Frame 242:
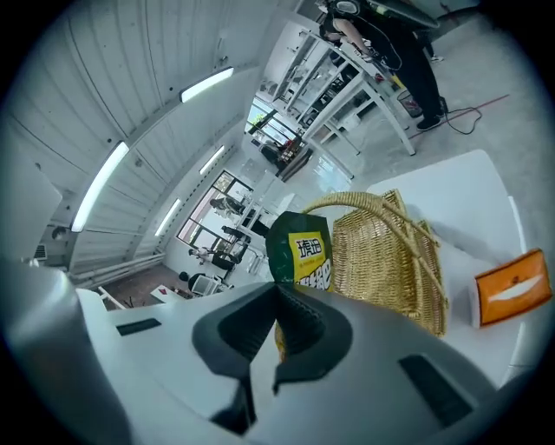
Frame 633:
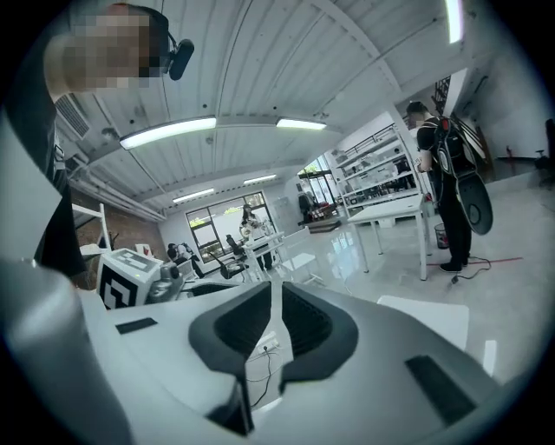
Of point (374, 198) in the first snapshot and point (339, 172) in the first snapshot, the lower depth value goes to point (374, 198) in the first snapshot.
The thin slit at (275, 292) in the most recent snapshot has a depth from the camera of 6.3 feet.
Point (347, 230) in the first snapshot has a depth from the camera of 0.8 feet.
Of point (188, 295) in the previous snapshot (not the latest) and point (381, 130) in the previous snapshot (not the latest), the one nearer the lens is point (381, 130) in the previous snapshot (not the latest).
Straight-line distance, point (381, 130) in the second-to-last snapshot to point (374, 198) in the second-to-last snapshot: 7.0 feet.
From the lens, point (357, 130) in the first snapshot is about 6.6 feet away.
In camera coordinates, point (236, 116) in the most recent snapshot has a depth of 5.8 feet.
